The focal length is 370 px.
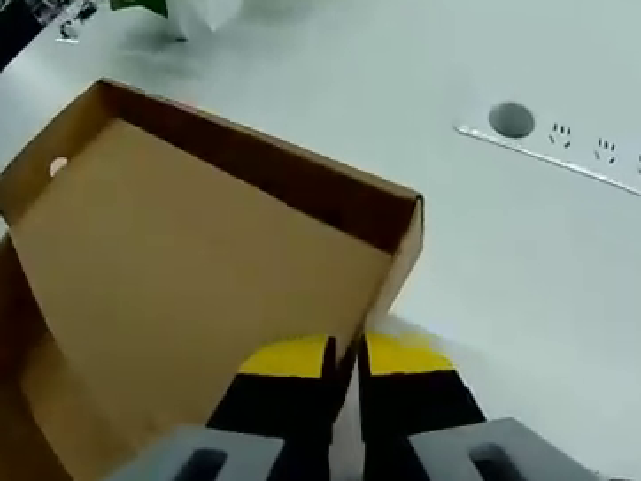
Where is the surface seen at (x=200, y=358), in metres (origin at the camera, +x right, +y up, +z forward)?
(-0.053, -0.054, 0.154)

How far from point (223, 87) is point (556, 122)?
348 millimetres

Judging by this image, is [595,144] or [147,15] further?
[147,15]

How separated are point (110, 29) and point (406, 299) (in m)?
0.84

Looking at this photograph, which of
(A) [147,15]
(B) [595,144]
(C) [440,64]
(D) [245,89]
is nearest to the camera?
(B) [595,144]

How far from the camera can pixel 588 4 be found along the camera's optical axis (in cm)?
30.6

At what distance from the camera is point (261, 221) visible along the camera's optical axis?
18.6 cm

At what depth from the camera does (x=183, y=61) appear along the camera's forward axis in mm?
451

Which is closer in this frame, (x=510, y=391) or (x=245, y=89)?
(x=510, y=391)

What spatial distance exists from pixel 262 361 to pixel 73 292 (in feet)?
0.51

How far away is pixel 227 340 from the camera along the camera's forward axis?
0.16 meters

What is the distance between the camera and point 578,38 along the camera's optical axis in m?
0.29

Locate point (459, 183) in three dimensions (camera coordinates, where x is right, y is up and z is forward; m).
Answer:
(0.102, 0.040, 0.258)

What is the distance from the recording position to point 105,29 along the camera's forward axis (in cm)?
66.2

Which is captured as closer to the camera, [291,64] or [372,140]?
[372,140]

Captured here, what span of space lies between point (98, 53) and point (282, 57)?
0.48 meters

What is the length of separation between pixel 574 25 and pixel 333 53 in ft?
0.94

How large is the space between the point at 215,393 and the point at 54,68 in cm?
91.2

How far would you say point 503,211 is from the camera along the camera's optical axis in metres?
0.24

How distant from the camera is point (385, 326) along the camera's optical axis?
0.23 metres

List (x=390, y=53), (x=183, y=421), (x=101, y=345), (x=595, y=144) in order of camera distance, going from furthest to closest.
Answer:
(x=390, y=53), (x=595, y=144), (x=101, y=345), (x=183, y=421)

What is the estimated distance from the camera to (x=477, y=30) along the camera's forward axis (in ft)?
1.08

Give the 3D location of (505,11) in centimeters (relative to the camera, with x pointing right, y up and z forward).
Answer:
(21.5, 25.9, 33.3)
